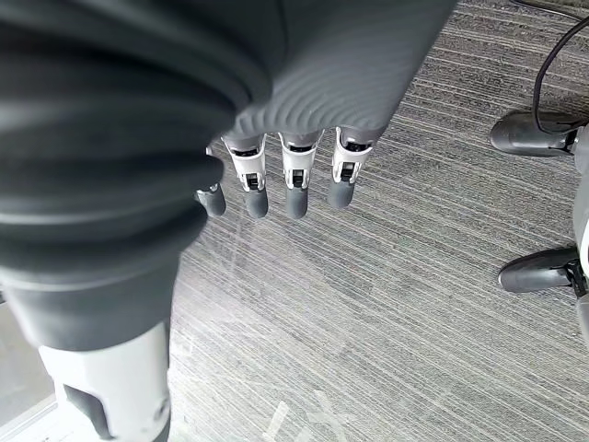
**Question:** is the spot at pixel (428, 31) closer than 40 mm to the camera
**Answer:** no

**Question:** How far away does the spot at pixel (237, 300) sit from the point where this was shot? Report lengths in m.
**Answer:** about 0.976 m

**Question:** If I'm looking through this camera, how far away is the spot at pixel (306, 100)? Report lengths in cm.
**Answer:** about 8.8 cm

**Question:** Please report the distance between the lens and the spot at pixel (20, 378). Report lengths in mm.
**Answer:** about 1024 mm

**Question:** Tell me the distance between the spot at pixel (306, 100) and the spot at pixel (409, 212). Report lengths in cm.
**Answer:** about 58.0 cm

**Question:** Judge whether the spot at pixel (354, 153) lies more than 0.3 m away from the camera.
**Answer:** no

